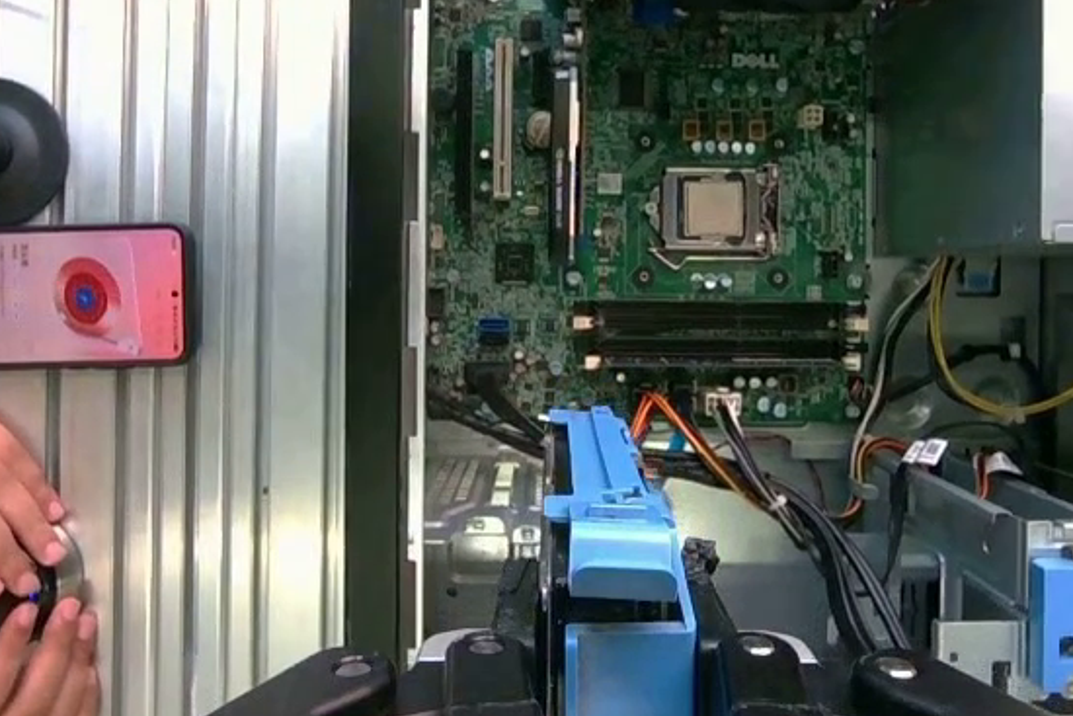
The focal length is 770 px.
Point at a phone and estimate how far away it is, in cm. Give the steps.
Position in the image: (38, 295)
Opposite edges: (65, 227), (65, 365)
Size in the image = 365 - 227 = 138 px
True size ≈ 7.7 cm
Depth = focal length × true size / size in the image = 770 × 7.7 / 138 = 43.0 cm
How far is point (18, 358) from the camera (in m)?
0.42
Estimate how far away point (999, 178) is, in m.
0.32
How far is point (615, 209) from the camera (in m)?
0.43
